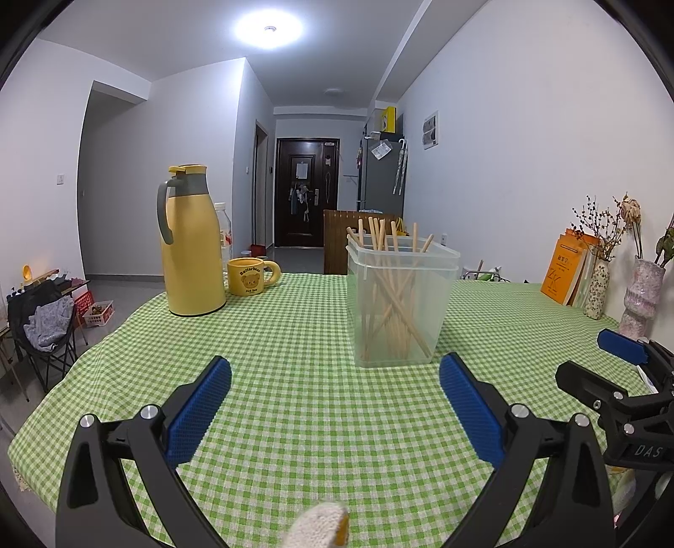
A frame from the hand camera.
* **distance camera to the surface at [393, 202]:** 309 cm.
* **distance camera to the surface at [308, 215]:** 477 cm.
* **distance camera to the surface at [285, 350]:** 41 cm.
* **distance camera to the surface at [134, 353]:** 34 cm.
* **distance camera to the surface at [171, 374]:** 31 cm.
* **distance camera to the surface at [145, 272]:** 272 cm.
